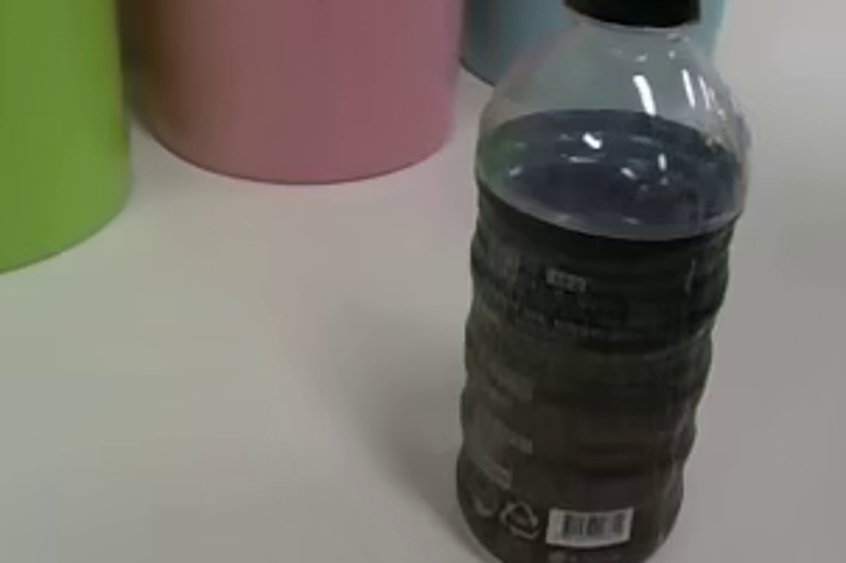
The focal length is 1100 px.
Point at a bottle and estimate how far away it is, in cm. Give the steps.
Location: (603, 256)
Edges: (475, 232), (730, 247)
Size in pixels = sqrt((730 - 475)^2 + (247 - 232)^2) = 255 px
Actual size ≈ 6.3 cm
Depth = focal length * actual size / size in pixels = 1100 * 6.3 / 255 = 27.2 cm
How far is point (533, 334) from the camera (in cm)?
27.3
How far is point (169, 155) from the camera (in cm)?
51.1
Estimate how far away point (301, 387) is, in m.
0.38
